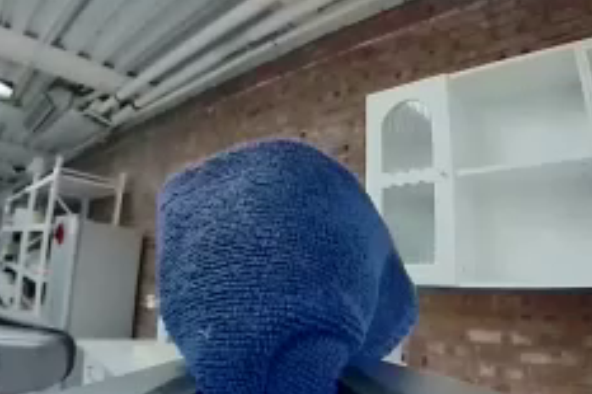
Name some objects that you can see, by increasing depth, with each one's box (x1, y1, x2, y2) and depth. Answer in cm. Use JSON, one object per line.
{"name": "white cabinet", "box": [366, 79, 455, 285], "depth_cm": 118.7}
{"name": "white cabinet", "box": [38, 214, 142, 338], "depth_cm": 243.2}

